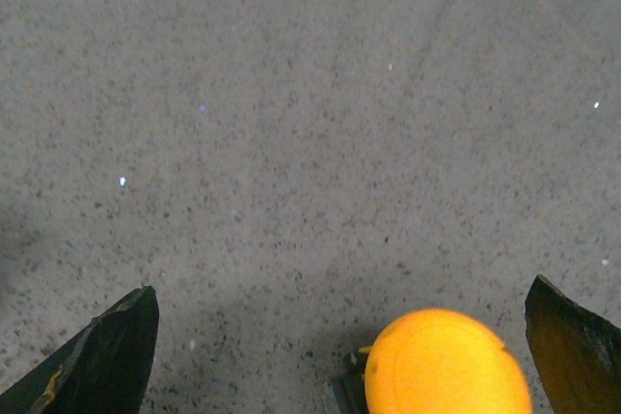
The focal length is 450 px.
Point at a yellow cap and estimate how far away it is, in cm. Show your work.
Location: (450, 386)
Endpoints: (364, 386), (528, 386)
Apparent size = 528 - 364 = 164 px
Physical size ≈ 4.1 cm
Depth = focal length × physical size / apparent size = 450 × 4.1 / 164 = 11.2 cm
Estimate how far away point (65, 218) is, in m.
0.194
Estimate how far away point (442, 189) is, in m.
0.229
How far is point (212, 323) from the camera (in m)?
0.176
